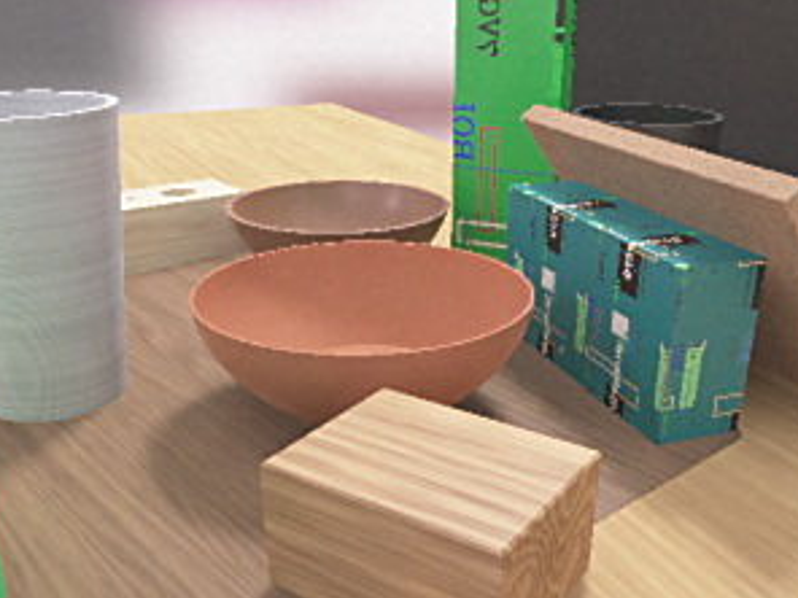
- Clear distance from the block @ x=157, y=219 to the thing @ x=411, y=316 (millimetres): 138
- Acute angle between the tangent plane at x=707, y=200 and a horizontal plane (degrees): 53
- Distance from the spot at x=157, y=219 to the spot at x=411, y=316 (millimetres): 176
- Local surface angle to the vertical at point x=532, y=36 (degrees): 0
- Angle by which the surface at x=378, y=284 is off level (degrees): 60
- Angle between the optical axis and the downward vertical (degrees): 70
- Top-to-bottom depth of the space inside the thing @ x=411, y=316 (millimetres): 36
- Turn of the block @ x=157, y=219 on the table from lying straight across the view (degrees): 37
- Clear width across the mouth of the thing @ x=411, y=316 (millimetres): 115
